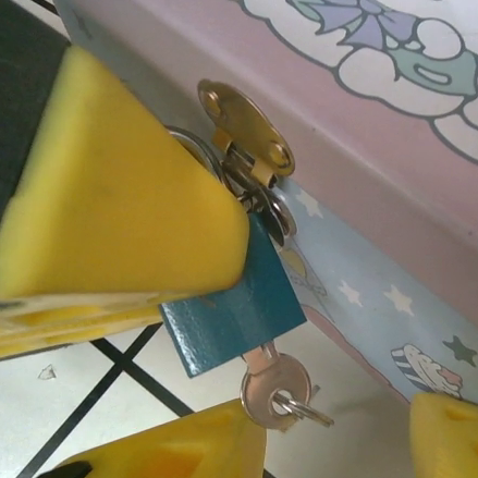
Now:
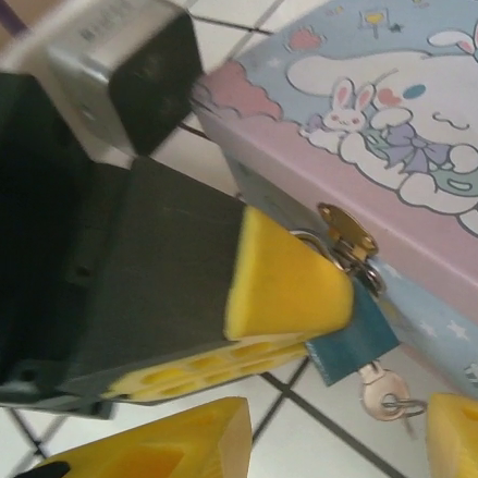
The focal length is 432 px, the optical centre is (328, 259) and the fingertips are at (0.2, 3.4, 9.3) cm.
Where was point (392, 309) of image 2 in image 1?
[300, 262]
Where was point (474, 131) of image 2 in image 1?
[451, 4]
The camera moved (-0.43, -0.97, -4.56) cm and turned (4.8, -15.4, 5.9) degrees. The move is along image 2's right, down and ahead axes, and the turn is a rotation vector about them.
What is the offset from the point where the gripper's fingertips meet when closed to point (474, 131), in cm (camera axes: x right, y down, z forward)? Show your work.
Same point in image 1: (451, 4)
Lens distortion: small
With the camera's turn undone = (451, 4) rotated by (-4.8, 15.4, -5.9) degrees = (552, 8)
Shift in y = 8 - 131 = -123 px
Pixels from centre = 8 - 259 = -251 px
Depth = (focal length * move down - pixels from centre * move ahead) / shift = (432 * (-0.97) - (-251) * (-4.56)) / (-123) = (-419.04 - 1144.56) / (-123) = -1563.6 / (-123) = 12.7 cm
Right of the camera = (x - centre x) * depth / focal length = (474 - 328) * 12.7 / 432 = 4.3 cm
Down from the camera = (y - centre y) * depth / focal length = (131 - 259) * 12.7 / 432 = -3.8 cm
Offset = (right, down, depth) - fingertips = (4.3, -3.8, 12.7) - (0.2, 3.4, 9.3) = (4.1, -7.2, 3.4) cm
Between the fingers? no
